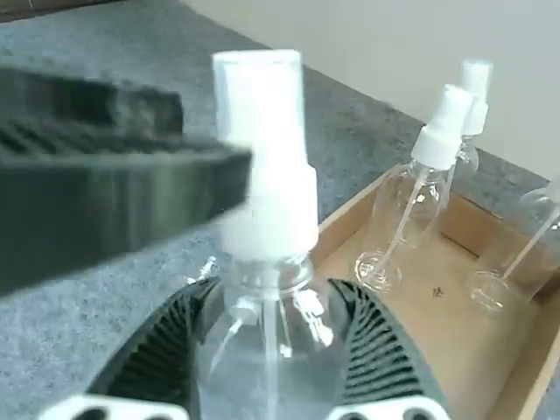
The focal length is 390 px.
Does point x=394, y=68 lie beyond 20 cm of the camera? (yes/no) Answer: yes
How far from the camera would you say point x=101, y=24 is? Answer: 54.2 cm
How far from point x=394, y=68 is point x=51, y=306? Answer: 39.7 cm
